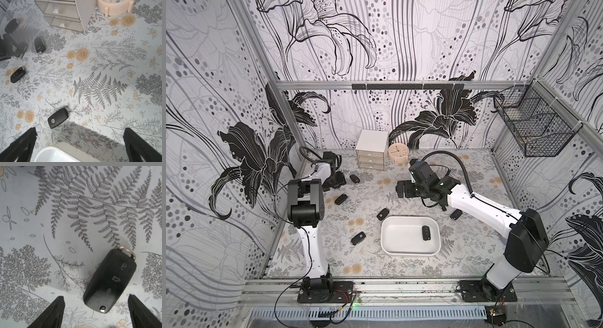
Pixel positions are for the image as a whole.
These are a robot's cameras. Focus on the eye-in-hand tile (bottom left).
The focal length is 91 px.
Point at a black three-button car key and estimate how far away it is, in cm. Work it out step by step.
Location: (109, 279)
Opposite edges: (91, 308), (129, 250)
Span in the image = √((129 − 91)² + (308 − 250)²) = 69 px
Physical span ≈ 7.0 cm
Depth = focal length × physical span ÷ span in the image = 91 × 7.0 ÷ 69 = 9.2 cm
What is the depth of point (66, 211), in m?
0.093
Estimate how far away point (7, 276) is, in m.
0.101
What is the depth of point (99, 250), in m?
0.100
